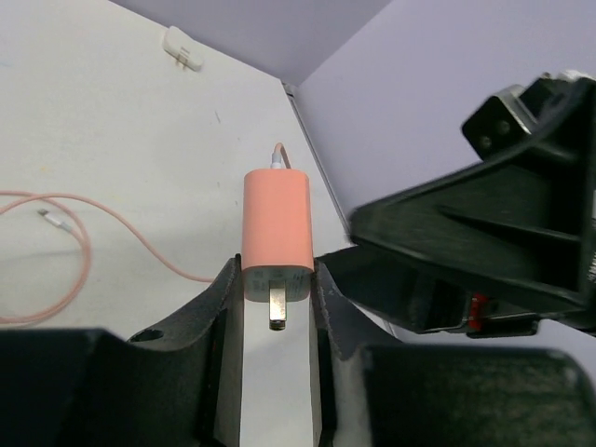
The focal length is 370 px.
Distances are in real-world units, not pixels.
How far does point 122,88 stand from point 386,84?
1.675 feet

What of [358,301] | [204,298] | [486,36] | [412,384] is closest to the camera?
[412,384]

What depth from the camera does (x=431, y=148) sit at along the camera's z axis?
695 mm

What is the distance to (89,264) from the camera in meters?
0.339

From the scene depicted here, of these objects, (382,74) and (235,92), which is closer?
(235,92)

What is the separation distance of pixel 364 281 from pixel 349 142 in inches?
24.75

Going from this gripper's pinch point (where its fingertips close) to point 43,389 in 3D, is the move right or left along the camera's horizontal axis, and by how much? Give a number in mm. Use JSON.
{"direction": "left", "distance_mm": 16}

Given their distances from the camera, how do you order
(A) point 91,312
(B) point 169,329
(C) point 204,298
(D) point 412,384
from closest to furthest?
(D) point 412,384, (B) point 169,329, (C) point 204,298, (A) point 91,312

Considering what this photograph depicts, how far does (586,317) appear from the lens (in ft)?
0.561

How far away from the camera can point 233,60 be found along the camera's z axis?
702 millimetres

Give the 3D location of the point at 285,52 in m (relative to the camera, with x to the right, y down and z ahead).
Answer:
(-0.023, -0.359, 0.752)

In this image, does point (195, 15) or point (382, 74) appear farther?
point (382, 74)

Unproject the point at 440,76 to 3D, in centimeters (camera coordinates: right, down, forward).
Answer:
(27.2, -28.1, 68.1)

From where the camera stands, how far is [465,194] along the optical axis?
0.139m

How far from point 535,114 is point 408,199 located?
14.3cm

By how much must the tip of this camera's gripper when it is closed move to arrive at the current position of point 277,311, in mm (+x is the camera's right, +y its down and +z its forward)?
(-1, 13, -17)

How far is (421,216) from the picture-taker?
0.439 feet

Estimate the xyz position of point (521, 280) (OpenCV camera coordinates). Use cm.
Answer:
(7.6, 1.8, 12.2)

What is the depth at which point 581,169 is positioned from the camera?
0.458 feet

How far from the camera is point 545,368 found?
3.3cm

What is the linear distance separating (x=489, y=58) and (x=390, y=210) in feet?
2.131

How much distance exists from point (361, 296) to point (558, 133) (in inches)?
4.90

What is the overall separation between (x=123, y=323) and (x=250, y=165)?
33.0cm

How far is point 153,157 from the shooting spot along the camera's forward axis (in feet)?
1.479

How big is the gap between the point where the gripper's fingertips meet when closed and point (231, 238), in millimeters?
347

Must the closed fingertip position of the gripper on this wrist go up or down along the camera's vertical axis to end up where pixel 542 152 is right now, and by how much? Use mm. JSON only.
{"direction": "up", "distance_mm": 46}

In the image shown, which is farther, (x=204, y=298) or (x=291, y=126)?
(x=291, y=126)
